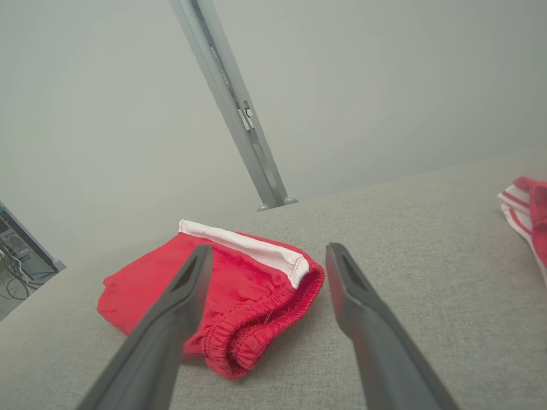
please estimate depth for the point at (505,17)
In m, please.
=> 0.442 m.
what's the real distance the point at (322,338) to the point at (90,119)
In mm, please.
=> 761 mm.
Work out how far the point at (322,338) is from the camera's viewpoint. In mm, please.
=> 205 mm.
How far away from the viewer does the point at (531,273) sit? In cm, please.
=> 19.2 cm.
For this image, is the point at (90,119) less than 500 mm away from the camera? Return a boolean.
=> False
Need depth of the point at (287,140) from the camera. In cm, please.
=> 64.3 cm.
